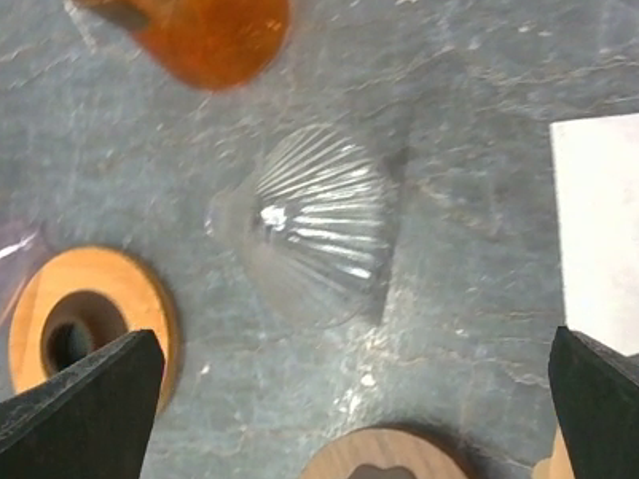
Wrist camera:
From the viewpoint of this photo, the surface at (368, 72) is 14.6 inches away.
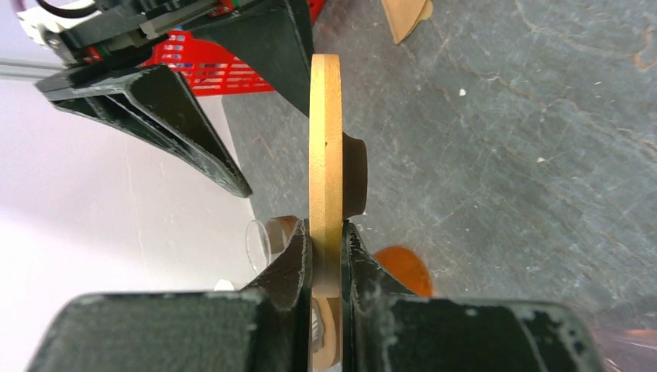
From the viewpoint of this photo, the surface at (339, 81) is 5.0 inches away.
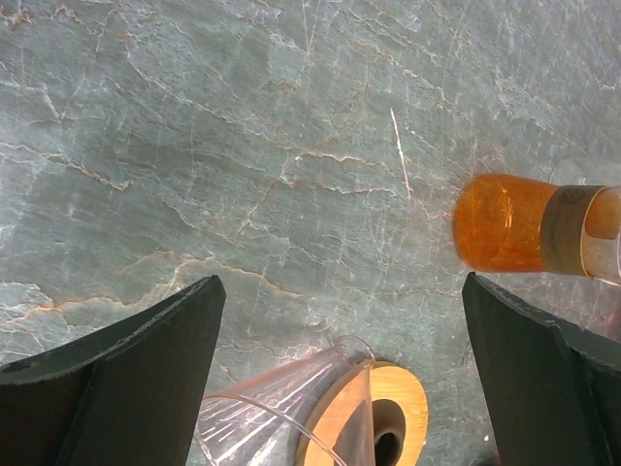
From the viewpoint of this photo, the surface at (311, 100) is 10.5 inches away.
